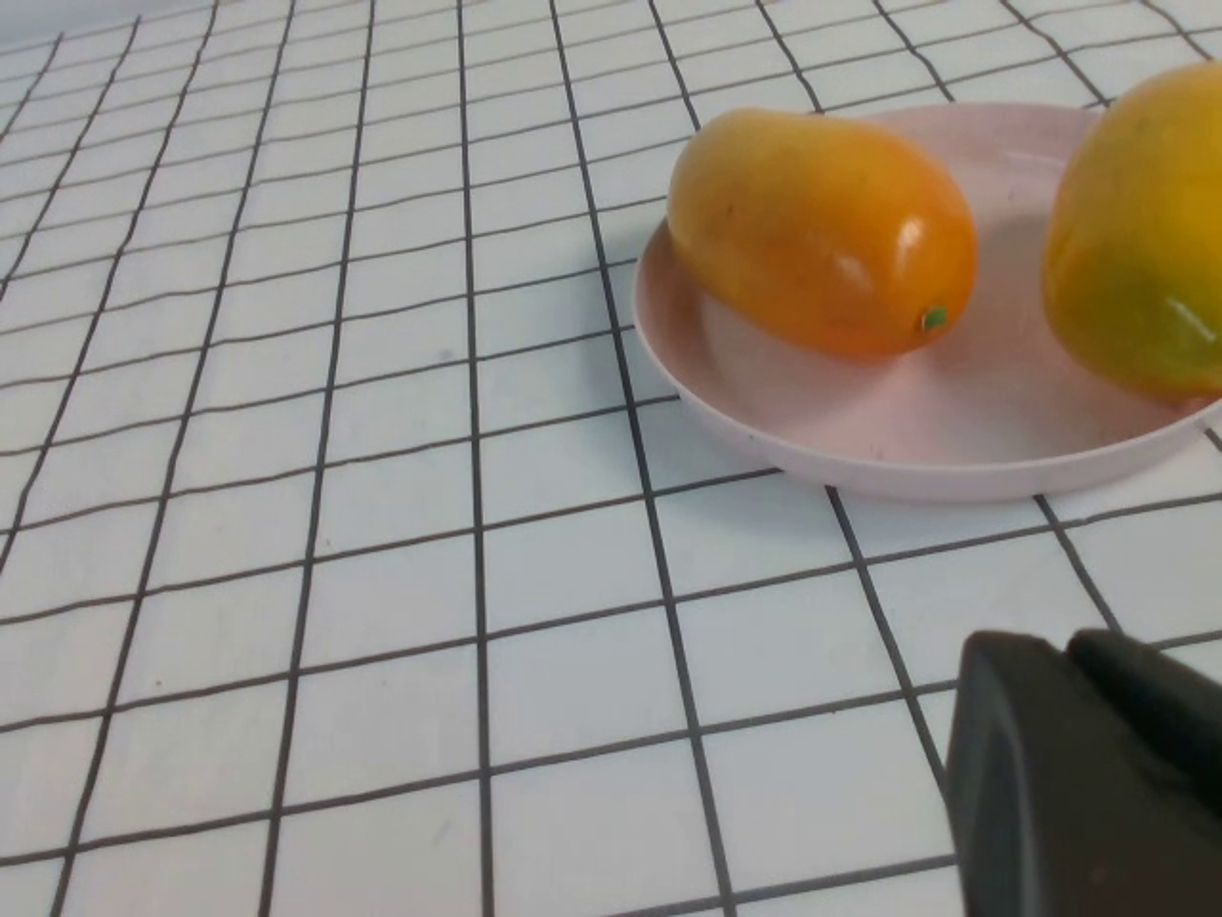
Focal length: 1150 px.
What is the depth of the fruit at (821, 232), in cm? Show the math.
True size ≈ 6.4 cm
Edges: (803, 346), (841, 118)
Size in pixels = √((841 - 803)² + (346 - 118)²) = 231 px
Distance = focal length × true size / size in pixels = 1150 × 6.4 / 231 = 31.9 cm
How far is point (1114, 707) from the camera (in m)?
0.09
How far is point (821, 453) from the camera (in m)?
0.28
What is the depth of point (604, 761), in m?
0.25
